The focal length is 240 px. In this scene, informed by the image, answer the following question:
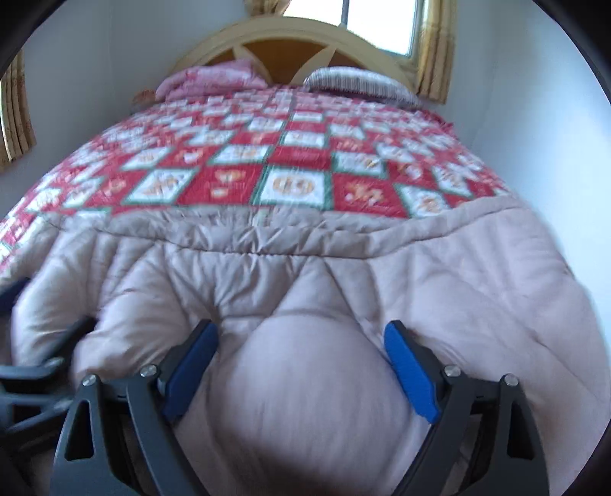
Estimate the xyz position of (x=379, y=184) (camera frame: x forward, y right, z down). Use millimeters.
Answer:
(299, 112, -104)

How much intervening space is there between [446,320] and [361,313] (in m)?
0.044

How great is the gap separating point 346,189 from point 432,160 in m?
0.306

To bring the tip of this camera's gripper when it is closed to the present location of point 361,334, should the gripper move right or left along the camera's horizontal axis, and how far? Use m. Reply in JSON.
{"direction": "right", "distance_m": 0.029}

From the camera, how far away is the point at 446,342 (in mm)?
87

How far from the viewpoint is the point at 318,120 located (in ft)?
1.708

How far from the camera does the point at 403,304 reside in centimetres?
11.5

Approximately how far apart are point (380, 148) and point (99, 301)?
492 millimetres

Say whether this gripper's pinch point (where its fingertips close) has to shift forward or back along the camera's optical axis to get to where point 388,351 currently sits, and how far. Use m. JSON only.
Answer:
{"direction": "back", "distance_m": 0.034}

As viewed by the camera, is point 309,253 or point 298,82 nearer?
point 309,253

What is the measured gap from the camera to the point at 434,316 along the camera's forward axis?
98mm

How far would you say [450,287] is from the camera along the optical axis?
10.5 cm

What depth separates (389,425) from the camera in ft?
0.214

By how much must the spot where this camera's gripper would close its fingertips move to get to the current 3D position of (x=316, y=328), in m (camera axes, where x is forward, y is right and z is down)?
(-0.030, 0.007, -0.006)

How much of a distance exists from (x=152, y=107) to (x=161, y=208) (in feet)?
3.715

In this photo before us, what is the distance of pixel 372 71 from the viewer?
108.2 centimetres

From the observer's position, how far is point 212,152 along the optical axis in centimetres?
33.9

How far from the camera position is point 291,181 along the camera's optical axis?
0.922ft

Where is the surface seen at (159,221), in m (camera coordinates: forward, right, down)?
(0.135, -0.092, -0.026)

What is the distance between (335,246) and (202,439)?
0.119m

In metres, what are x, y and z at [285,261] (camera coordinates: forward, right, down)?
(0.129, -0.007, 0.001)

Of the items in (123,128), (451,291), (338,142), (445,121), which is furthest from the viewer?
(445,121)

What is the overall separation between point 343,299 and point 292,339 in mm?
39

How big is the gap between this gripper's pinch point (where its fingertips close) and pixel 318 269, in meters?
0.033

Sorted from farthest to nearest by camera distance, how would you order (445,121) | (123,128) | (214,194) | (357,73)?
(445,121)
(357,73)
(123,128)
(214,194)

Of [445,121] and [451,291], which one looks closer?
[451,291]

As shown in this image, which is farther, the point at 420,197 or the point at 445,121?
the point at 445,121
